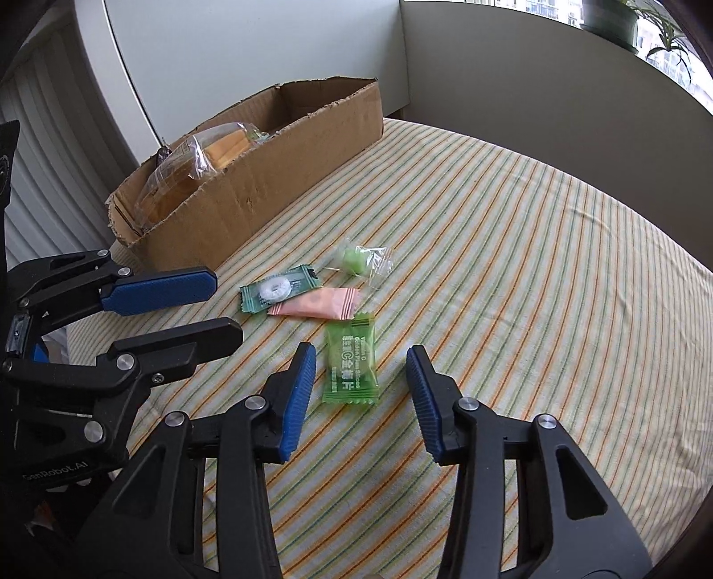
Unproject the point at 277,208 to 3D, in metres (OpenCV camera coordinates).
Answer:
(-0.061, -0.055, 0.196)

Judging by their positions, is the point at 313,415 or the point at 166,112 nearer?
the point at 313,415

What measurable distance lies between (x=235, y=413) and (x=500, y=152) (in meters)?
0.281

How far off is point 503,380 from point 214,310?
6.60 inches

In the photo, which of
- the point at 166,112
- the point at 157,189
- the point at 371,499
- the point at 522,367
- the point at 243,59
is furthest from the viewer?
the point at 243,59

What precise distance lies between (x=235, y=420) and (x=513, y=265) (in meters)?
0.160

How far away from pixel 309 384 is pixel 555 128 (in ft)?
2.254

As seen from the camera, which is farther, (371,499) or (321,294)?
(321,294)

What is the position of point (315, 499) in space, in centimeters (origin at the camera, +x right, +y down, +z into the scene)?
(-1.8, 9.4, 9.0)

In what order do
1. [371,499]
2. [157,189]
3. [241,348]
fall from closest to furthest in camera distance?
[371,499] → [241,348] → [157,189]

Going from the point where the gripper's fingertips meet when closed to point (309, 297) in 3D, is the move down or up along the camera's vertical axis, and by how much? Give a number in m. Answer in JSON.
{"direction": "up", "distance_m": 0.028}

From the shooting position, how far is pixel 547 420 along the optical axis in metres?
0.062

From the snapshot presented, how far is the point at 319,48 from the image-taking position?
356 millimetres

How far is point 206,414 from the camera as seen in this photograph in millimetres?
117

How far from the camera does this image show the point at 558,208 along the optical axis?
0.553 feet

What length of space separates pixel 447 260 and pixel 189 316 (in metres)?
0.168

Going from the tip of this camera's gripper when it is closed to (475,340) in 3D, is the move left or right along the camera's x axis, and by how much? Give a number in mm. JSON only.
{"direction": "right", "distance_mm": 57}

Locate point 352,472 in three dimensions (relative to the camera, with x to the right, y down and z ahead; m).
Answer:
(-0.003, 0.081, 0.097)

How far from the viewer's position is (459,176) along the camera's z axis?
0.202m

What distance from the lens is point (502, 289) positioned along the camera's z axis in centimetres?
13.9

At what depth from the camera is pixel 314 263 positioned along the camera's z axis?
169 millimetres

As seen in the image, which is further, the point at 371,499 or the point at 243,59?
the point at 243,59

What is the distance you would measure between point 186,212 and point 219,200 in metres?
0.023

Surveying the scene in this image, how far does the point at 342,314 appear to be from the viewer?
0.460ft

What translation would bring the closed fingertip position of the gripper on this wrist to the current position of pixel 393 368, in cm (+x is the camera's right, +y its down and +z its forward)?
(1.5, 0.4, -0.6)

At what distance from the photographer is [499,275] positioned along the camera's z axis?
0.473 feet

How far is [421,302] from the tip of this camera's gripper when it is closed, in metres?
0.044
